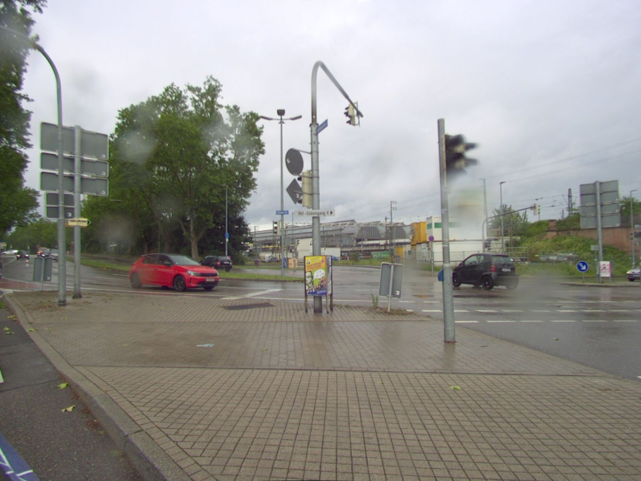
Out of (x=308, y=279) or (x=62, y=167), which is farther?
(x=308, y=279)

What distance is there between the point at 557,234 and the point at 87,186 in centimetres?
5424

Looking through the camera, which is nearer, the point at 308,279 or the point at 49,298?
the point at 49,298

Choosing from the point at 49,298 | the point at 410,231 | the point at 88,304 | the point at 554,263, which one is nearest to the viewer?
the point at 88,304

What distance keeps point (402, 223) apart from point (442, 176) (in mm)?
46554

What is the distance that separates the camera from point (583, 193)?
24.4 metres

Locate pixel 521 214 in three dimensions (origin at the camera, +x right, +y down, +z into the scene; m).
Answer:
(35.89, -4.58, 72.77)

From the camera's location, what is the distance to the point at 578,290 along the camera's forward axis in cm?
2303

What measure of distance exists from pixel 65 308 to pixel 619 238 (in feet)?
181

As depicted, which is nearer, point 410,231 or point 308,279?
point 308,279

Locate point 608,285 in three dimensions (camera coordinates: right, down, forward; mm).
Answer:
(15783, 2393, 22418)

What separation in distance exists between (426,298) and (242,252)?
44662 millimetres

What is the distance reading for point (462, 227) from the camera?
45.3 m

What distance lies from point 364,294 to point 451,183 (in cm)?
735

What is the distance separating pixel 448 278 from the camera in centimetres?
630

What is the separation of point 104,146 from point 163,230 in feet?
150

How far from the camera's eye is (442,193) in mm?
6358

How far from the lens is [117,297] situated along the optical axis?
1010cm

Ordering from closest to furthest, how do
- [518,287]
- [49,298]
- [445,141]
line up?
[445,141], [49,298], [518,287]

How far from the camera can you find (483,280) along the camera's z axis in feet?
56.7

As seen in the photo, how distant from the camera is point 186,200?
48778 millimetres

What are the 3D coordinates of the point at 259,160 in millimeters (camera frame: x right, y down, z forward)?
(-7642, -9579, 49100)

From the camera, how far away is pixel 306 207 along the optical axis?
9.11m
